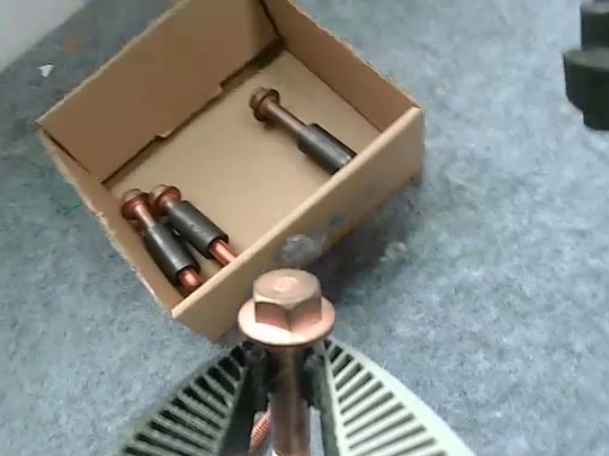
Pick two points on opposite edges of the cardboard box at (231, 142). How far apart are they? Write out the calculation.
Real size ≈ 15.6 cm
Endpoints: (112, 243), (346, 47)
Size in the image = √((346 − 112)² + (243 − 47)²) = 305 px
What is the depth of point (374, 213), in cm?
28.0
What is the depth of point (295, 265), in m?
0.266
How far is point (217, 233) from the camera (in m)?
0.278
